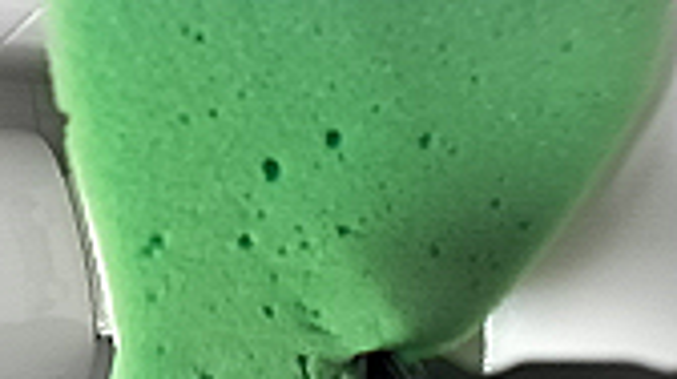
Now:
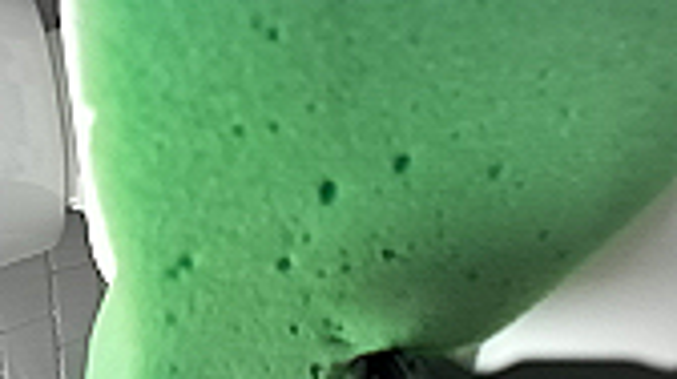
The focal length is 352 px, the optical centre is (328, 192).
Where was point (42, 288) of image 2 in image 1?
out of view
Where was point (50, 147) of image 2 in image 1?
[75, 278]
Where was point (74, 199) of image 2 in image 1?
[101, 324]
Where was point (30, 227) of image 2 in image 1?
[61, 361]
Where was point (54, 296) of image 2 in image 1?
out of view
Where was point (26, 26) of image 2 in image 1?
[47, 175]
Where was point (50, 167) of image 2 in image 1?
[76, 297]
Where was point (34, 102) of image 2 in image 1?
[57, 241]
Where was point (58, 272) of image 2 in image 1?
out of view
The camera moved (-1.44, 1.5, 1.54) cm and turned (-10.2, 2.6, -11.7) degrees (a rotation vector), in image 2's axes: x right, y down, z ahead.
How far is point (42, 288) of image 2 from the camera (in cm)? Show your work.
Match in image 1: out of view, so can't triangulate
Estimated depth ≈ 60.9 cm
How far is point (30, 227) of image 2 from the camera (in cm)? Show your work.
Match in image 1: (61, 361)
Lens distortion: small
Corrected for the turn = (61, 361) rotated by (10.2, -2.6, 11.7) degrees = (28, 238)
Disparity in y = 238 - 227 = 11 px
Pixels from centre = 238 - 192 = 46 px
Depth = (focal length × move down - pixels from centre × move ahead) / disparity = (352 × 1.5 - 46 × 1.54) / 11 = (528 - 70.84) / 11 = 457.16 / 11 = 41.6 cm
